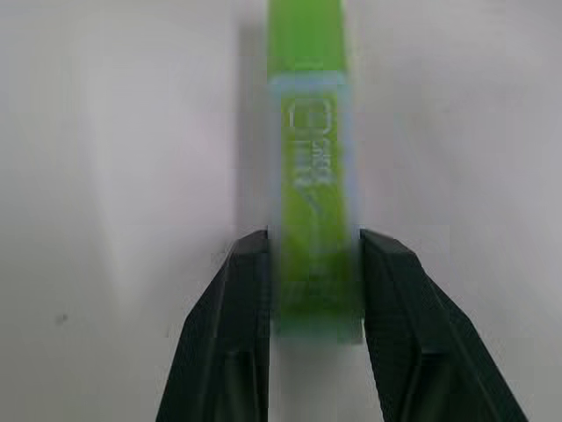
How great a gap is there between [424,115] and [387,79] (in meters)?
0.018

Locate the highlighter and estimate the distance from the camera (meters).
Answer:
(313, 168), 0.089 meters

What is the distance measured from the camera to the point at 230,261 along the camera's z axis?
7.3 cm

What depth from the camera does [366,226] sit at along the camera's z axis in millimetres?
101

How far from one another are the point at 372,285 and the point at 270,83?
59 mm

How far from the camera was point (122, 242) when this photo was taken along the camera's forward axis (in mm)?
109

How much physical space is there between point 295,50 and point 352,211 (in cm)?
4.8

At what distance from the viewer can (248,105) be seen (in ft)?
0.396

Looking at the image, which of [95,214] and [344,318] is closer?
[344,318]

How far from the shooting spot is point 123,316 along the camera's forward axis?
0.333 feet

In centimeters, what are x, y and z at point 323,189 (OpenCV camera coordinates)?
(1.2, -0.5, 8.7)

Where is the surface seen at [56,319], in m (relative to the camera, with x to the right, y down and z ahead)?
(-0.066, 0.033, 0.103)

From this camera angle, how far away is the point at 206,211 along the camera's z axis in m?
0.110

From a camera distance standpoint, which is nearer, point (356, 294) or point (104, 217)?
point (356, 294)

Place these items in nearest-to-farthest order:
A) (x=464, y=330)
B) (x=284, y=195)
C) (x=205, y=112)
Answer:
(x=464, y=330) → (x=284, y=195) → (x=205, y=112)

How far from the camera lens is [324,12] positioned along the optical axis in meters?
0.099

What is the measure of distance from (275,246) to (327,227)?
1.4 cm

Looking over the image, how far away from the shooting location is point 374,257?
3.02 inches
